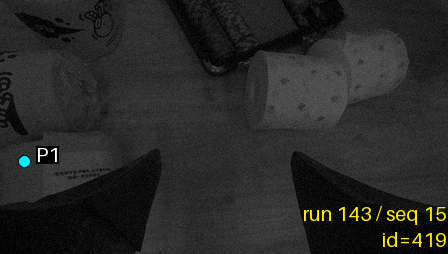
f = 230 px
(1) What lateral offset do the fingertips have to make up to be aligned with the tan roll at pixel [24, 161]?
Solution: Looks like 18.3 centimeters to the left.
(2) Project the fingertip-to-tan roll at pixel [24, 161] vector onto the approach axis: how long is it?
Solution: About 2.4 centimeters, forward only.
